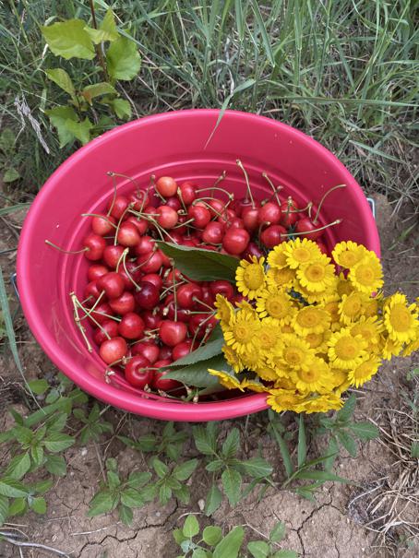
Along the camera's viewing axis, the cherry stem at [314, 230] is 63 cm out.
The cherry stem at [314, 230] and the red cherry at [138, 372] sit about 18 cm from each other.
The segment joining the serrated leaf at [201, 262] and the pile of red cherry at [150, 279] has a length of 7 cm.
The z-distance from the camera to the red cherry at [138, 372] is 61 cm.
